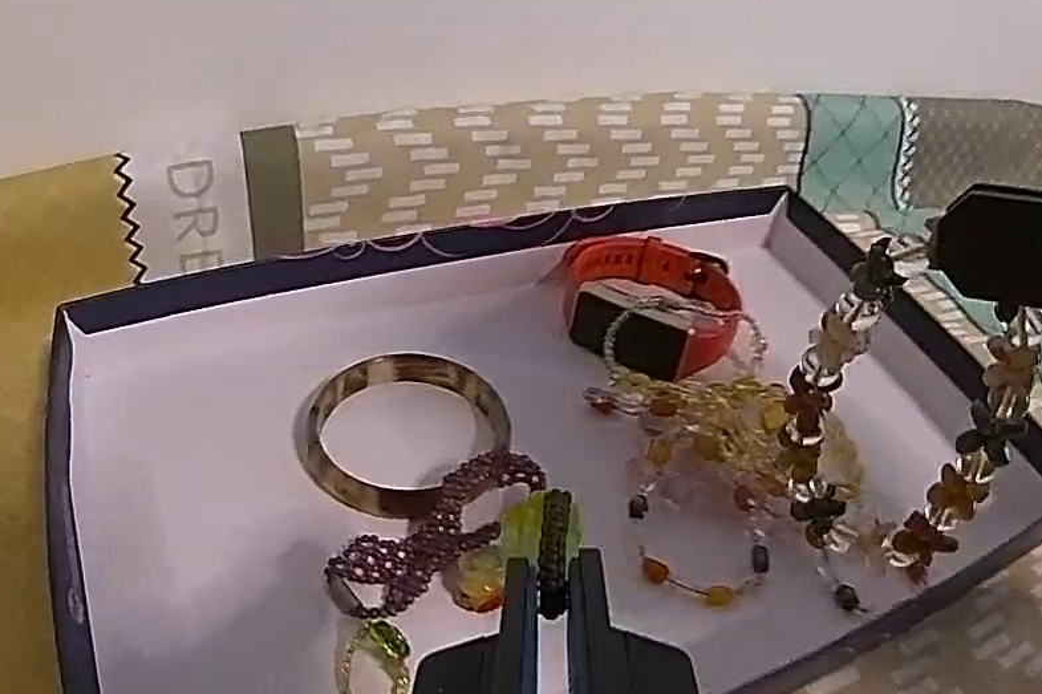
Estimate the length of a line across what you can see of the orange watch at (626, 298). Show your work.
Real size ≈ 6.5 cm
Opposite edges: (562, 278), (737, 333)
Size in the image = √((737 − 562)² + (333 − 278)²) = 183 px
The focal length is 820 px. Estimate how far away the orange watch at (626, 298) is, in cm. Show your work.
Depth = focal length × real size ÷ size in the image = 820 × 6.5 ÷ 183 = 29.1 cm
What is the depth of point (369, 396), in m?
0.26
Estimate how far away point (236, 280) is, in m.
0.26
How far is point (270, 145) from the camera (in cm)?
30.7
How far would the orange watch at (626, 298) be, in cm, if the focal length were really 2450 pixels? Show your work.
Depth = focal length × real size ÷ size in the image = 2450 × 6.5 ÷ 183 = 87.0 cm
